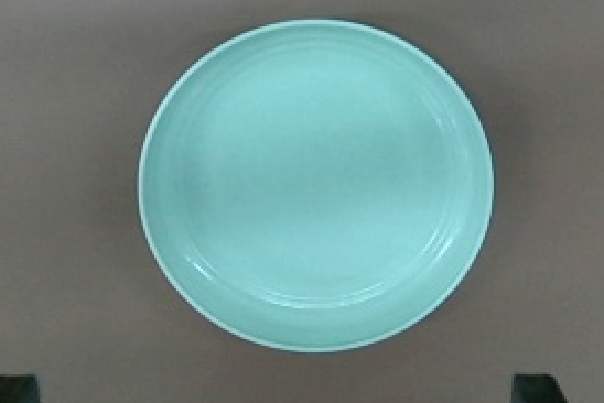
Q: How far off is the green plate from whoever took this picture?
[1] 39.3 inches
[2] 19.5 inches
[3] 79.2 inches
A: 2
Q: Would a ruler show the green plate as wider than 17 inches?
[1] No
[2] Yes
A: 1
